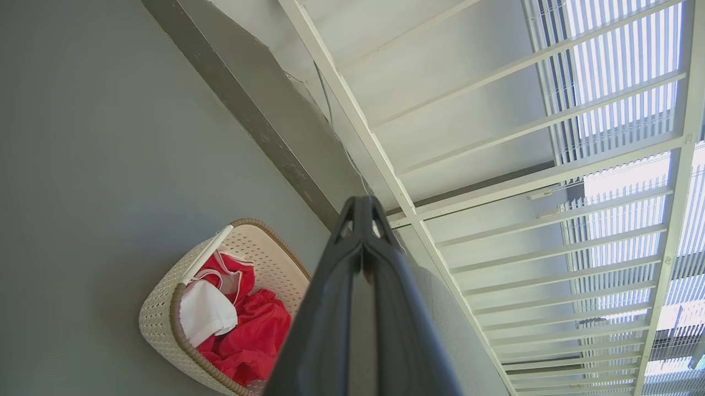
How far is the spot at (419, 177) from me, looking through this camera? Around 1152 mm.
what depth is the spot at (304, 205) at Roughly 832 mm from the viewpoint.
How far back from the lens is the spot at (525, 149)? Close to 1017 mm.
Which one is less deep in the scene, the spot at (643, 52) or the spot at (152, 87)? the spot at (152, 87)
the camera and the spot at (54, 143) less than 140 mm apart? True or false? False.
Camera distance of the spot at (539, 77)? Roughly 717 mm from the viewpoint.
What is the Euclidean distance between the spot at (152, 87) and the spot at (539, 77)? It's about 935 mm.
